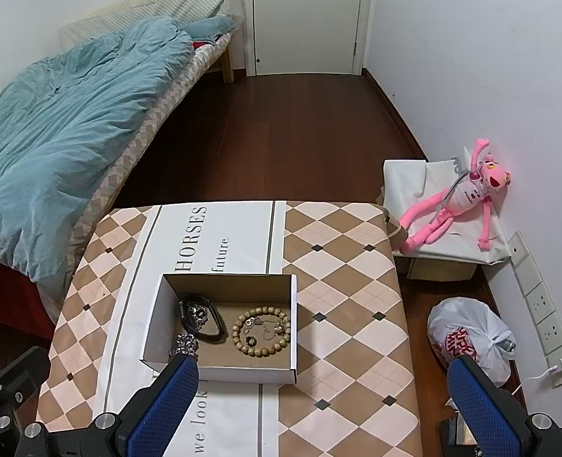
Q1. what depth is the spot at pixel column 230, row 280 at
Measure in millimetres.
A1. Estimated at 377 millimetres.

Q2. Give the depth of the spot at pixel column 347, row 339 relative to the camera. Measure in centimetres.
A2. I'd say 37.0 centimetres.

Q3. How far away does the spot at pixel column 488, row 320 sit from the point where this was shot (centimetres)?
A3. 63.7 centimetres, roughly.

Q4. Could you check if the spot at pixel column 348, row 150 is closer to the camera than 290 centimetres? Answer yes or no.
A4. Yes.

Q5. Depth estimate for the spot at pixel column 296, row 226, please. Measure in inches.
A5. About 20.1 inches from the camera.

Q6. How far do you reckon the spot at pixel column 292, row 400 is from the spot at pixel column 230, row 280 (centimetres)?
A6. Around 16.9 centimetres.

